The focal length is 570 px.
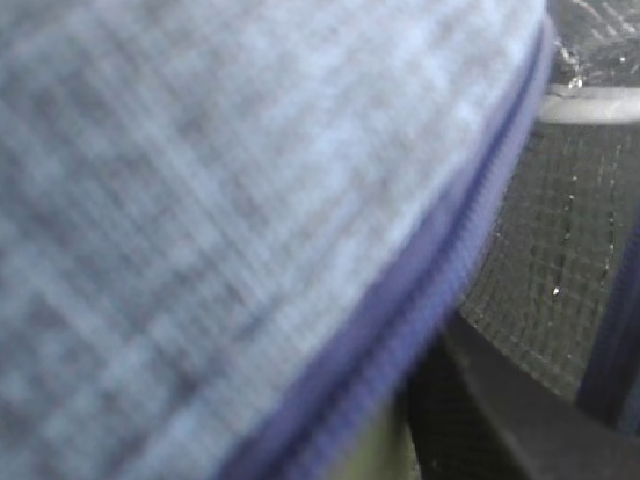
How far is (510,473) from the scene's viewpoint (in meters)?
0.066

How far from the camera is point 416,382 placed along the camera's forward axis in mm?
113

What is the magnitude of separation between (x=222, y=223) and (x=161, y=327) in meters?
0.012

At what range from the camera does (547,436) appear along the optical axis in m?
0.070

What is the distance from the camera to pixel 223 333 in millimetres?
58

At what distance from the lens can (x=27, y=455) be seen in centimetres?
5.5

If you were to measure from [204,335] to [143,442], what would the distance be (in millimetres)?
12

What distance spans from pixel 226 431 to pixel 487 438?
35mm

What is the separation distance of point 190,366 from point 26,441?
1.6 centimetres

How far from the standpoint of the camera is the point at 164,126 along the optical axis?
0.186 ft

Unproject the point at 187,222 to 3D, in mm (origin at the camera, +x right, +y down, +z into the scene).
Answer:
(-13, -2, 57)

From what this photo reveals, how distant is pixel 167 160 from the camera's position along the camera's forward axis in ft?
0.186

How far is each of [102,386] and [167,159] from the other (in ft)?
0.076

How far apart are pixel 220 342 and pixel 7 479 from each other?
0.91 inches

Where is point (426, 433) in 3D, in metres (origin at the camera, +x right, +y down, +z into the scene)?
(0.020, 0.036, 0.109)

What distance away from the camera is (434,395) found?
0.332 feet

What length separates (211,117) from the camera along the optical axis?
0.058 m

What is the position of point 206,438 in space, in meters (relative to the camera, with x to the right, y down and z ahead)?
(-0.011, 0.020, 0.059)
